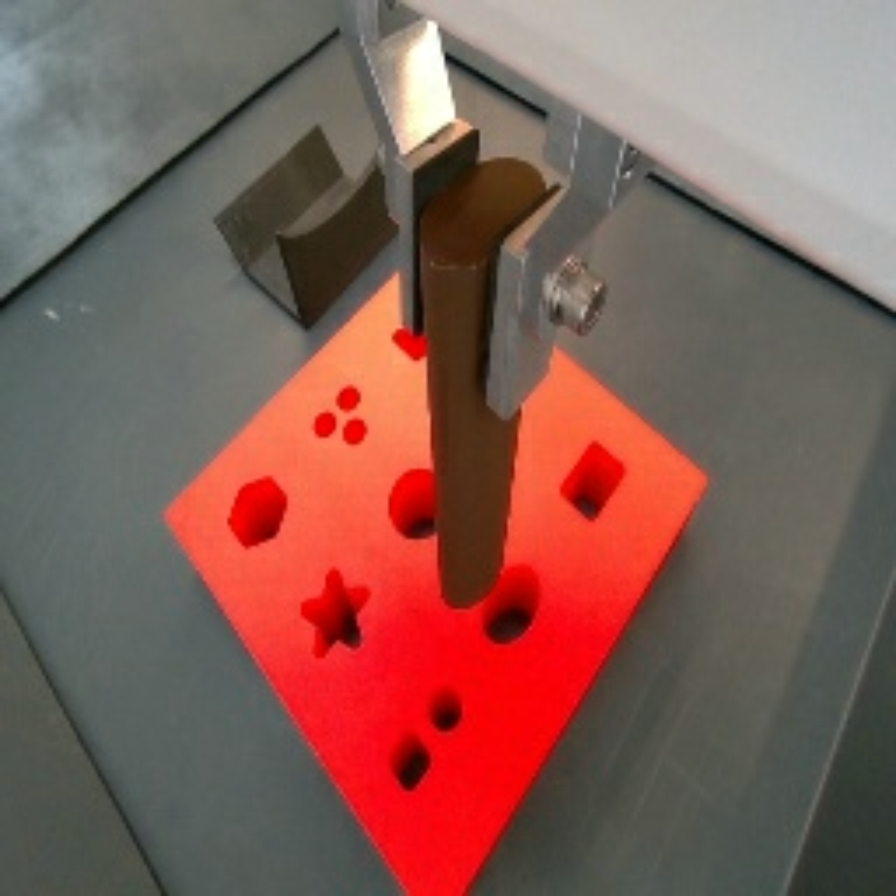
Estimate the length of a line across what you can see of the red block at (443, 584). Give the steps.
Real size ≈ 22.9 cm
Edges: (252, 422), (580, 701)
Size in pixels = √((580 - 252)² + (701 - 422)²) = 431 px
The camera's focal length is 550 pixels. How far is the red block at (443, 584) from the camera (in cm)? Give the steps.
Depth = focal length × real size / size in pixels = 550 × 22.9 / 431 = 29.2 cm
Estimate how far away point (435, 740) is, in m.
0.266
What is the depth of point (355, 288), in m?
0.459
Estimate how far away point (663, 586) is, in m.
0.339
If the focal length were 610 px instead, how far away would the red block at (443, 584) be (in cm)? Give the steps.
Depth = focal length × real size / size in pixels = 610 × 22.9 / 431 = 32.4 cm
